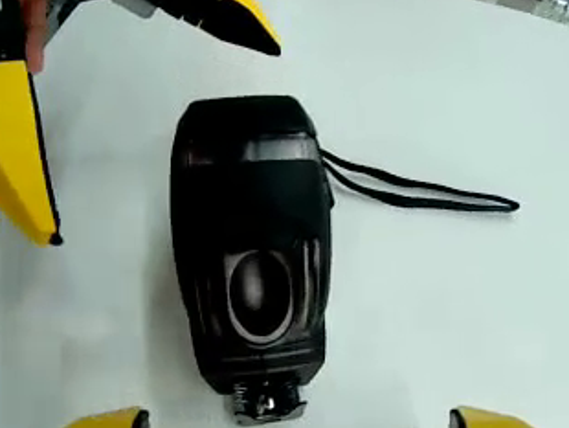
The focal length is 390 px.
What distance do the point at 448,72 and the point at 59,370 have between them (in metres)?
0.352

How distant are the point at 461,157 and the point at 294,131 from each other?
0.562 feet

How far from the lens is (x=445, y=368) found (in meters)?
0.145

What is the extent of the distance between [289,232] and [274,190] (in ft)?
0.037

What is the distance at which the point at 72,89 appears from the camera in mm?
266

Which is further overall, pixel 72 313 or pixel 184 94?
pixel 184 94

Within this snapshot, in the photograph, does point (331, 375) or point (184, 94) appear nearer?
point (331, 375)

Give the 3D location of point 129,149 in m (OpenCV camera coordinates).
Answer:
(-0.094, -0.039, 0.220)

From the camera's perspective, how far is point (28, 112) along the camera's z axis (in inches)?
3.11

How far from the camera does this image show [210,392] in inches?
5.35

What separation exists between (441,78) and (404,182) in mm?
152

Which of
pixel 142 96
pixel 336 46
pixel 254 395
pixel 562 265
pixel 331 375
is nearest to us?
pixel 254 395

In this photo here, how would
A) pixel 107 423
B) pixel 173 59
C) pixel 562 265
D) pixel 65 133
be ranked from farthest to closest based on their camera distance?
pixel 173 59 → pixel 65 133 → pixel 562 265 → pixel 107 423

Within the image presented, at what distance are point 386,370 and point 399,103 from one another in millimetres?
192

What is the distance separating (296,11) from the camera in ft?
1.211

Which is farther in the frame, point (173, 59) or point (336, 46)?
point (336, 46)

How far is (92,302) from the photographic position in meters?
0.157

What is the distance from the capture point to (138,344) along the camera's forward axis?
0.146m

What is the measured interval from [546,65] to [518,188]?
27.8 cm

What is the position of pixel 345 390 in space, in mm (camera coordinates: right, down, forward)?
(23, 68, 139)

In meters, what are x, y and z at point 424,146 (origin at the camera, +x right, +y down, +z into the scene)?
(0.090, -0.044, 0.236)

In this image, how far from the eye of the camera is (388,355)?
149 mm

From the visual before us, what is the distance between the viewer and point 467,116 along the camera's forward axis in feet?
0.867
